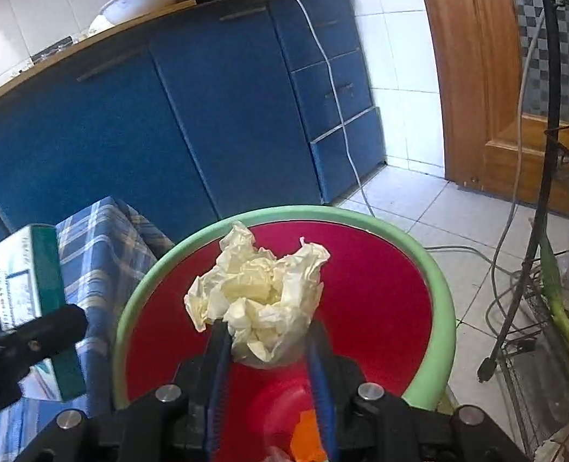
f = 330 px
1. checking depth order, the box at (26, 287) or the surface at (128, 393) nearer the camera?
box at (26, 287)
2. checking depth order, the surface at (305, 52) or the bin at (435, 298) nearer the camera?
bin at (435, 298)
3. checking depth order, the surface at (180, 333) or the surface at (428, 156) nearer the camera?
surface at (180, 333)
4. checking depth order, the surface at (371, 71) or the surface at (222, 216) nearer the camera?
surface at (222, 216)
5. Find the distance between the surface at (507, 152) and the camera. [centimetres] Digits only.
86.9
